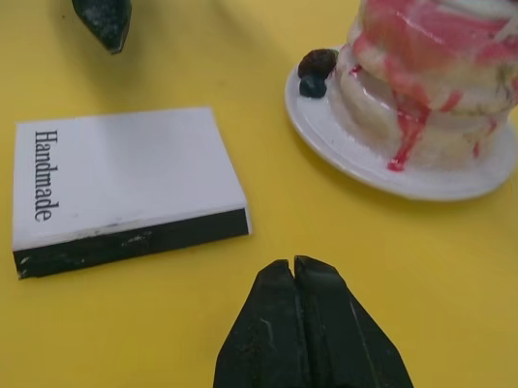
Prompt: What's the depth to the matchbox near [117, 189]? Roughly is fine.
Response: 14 cm.

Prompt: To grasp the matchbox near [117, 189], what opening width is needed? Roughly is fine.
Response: 8 cm.

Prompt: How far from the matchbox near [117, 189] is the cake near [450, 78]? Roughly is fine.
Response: 13 cm.

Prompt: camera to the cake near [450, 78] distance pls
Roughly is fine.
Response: 14 cm.

